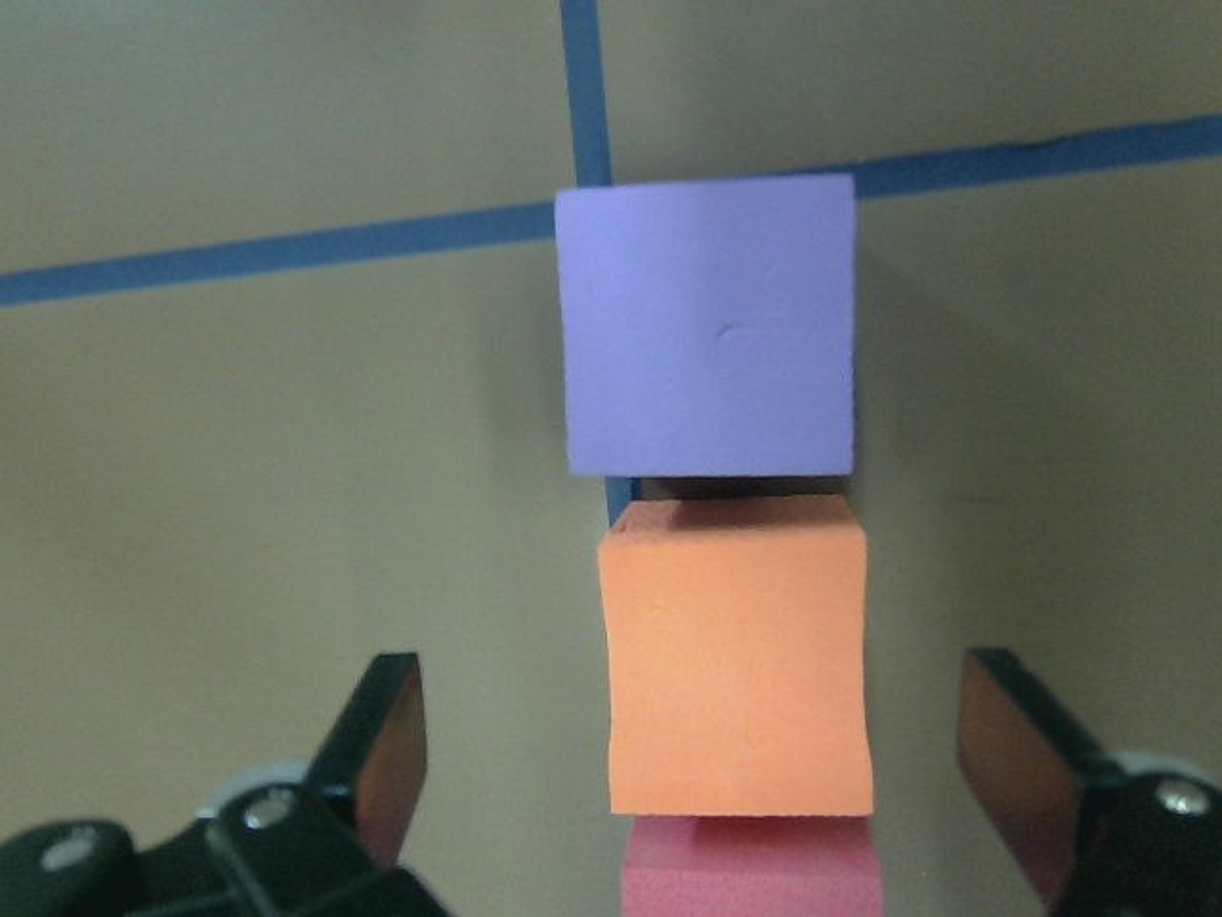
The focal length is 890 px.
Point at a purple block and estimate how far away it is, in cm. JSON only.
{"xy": [707, 291], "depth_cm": 17.7}
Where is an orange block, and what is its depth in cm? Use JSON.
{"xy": [732, 597], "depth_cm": 19.0}
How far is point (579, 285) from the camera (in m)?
0.18
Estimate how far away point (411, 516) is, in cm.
26.3
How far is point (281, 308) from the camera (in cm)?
26.1
